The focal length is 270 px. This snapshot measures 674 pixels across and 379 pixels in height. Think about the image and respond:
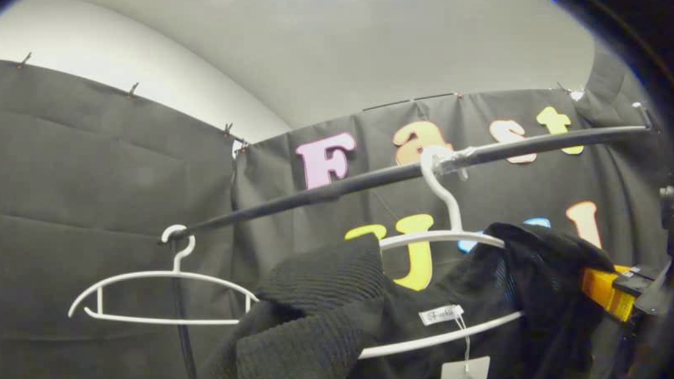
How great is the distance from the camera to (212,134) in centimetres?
132.0

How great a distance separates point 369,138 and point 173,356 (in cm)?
126.7

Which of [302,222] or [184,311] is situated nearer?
[184,311]

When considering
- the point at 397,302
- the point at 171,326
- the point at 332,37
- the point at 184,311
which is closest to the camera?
the point at 397,302

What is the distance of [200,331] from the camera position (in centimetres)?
76.0

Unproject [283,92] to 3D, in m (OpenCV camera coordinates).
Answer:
(-0.460, -1.077, 2.373)

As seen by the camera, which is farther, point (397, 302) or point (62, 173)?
point (62, 173)

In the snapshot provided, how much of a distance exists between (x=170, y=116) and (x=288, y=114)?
166.4 centimetres

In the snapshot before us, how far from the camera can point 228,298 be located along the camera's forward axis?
94.5 centimetres

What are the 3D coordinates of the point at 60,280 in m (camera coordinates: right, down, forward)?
(-0.754, 0.249, 0.391)

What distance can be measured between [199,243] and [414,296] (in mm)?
972

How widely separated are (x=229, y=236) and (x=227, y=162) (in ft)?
1.564

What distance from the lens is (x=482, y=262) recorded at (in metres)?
0.242

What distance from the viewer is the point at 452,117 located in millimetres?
1067

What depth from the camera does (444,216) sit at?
892 millimetres

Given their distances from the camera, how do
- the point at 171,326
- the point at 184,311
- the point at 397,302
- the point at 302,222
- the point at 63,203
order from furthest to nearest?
1. the point at 302,222
2. the point at 171,326
3. the point at 63,203
4. the point at 184,311
5. the point at 397,302

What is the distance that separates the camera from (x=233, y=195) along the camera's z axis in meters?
1.279

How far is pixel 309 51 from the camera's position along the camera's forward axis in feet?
6.352

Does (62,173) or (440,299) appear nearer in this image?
(440,299)

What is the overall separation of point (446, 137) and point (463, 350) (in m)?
0.993

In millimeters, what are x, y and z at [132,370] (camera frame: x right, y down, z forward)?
(-621, 631, 457)

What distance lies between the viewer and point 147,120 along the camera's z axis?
947 millimetres

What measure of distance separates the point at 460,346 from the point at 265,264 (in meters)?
0.949
